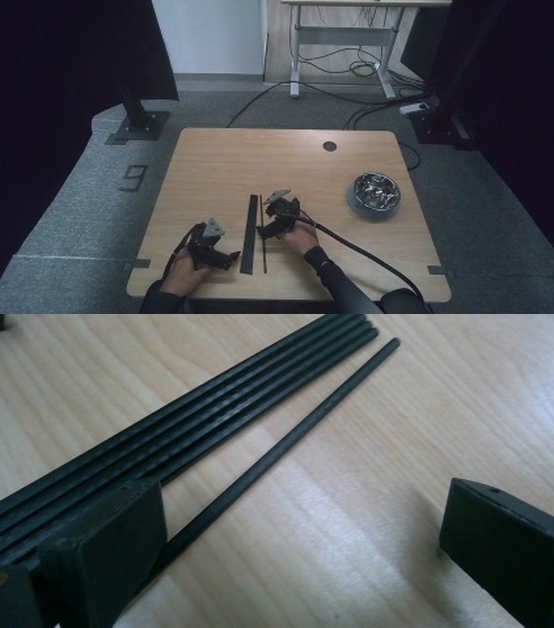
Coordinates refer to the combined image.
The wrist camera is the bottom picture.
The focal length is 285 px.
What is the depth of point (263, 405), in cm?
11.1
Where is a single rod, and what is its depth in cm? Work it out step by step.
Location: (288, 445)
Opposite edges: (155, 564), (398, 342)
Span in the image = √((398 - 155)² + (564 - 342)²) = 329 px
Actual span ≈ 13.3 cm
Depth = focal length × actual span / span in the image = 285 × 13.3 / 329 = 11.5 cm
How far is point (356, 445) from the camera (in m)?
0.109
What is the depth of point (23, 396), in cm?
11.5
